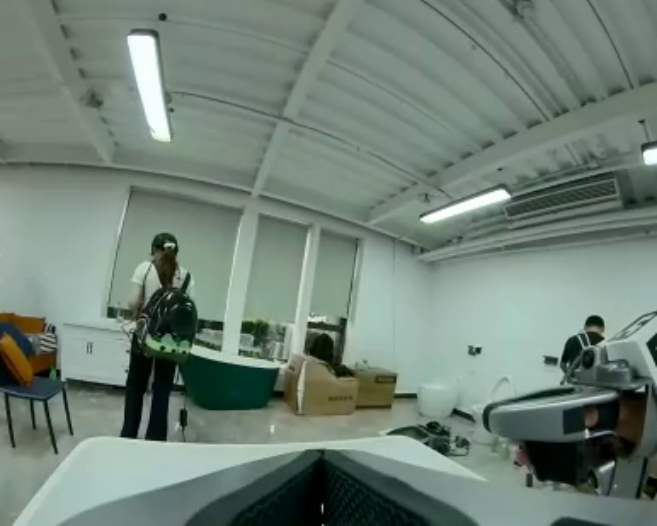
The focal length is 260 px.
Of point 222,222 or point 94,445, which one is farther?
point 222,222

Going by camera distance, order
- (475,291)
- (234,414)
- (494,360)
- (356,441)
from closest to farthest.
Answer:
(356,441)
(234,414)
(494,360)
(475,291)

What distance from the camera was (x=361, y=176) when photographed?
9.912ft

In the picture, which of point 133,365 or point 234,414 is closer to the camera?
point 133,365

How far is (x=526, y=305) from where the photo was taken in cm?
283.4

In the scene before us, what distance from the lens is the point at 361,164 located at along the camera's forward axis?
2.791 m

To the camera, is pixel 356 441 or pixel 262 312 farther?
pixel 262 312

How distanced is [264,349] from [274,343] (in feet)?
0.556

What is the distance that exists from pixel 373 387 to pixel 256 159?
3152 millimetres

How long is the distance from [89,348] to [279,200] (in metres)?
2.910

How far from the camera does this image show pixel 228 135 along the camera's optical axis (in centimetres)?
247.6

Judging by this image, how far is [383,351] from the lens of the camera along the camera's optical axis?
3.866 meters

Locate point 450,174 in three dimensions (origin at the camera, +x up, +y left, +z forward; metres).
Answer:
(0.935, -1.219, 2.537)

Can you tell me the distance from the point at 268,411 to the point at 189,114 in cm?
310.9

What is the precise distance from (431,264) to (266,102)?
3664mm

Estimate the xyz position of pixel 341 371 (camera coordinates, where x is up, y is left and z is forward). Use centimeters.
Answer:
(-134.0, -16.9, 297.6)

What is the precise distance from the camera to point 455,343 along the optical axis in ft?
11.885

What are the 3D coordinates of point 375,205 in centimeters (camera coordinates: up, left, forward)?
(81.8, -64.9, 365.5)

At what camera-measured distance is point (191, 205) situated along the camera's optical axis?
124.22 inches

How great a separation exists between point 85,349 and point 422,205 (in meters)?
4.244

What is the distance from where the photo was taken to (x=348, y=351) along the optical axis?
3631 millimetres

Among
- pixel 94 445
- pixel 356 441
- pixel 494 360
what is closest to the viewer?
pixel 94 445

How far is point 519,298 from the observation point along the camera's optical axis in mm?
2948
